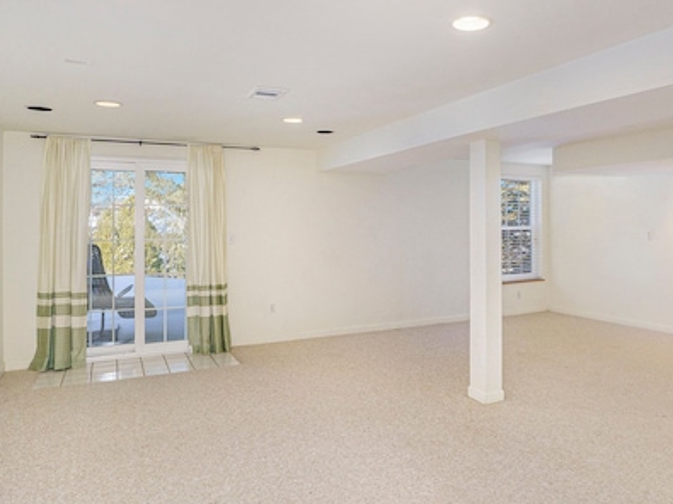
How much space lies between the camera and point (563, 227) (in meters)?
7.85

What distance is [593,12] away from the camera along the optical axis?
2.12m

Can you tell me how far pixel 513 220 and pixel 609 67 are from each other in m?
5.59

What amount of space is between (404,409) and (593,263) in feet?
15.2

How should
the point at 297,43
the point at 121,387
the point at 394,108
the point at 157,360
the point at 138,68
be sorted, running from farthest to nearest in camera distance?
the point at 157,360
the point at 121,387
the point at 394,108
the point at 138,68
the point at 297,43

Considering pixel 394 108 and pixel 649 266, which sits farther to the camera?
pixel 649 266

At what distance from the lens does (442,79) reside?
325 centimetres

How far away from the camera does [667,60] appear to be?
227 centimetres

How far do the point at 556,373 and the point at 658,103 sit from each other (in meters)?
2.91

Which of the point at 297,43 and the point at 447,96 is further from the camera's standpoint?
the point at 447,96

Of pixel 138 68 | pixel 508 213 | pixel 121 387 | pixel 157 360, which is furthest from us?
pixel 508 213

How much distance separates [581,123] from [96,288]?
4.92 meters

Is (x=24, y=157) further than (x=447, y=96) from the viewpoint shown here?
Yes

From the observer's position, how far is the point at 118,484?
10.4 feet

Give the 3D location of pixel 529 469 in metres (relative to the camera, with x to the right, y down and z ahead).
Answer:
(1.08, 1.21, 3.01)

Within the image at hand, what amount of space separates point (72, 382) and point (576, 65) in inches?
189

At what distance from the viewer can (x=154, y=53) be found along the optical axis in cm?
297

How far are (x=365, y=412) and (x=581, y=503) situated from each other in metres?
1.75

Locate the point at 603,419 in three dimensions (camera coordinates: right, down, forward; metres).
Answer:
(1.86, 1.17, 3.66)

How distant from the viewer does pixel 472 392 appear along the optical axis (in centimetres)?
424

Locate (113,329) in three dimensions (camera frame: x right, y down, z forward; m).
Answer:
(-2.24, 0.78, 6.09)

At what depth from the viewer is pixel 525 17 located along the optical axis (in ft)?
7.32

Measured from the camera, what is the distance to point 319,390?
465 centimetres
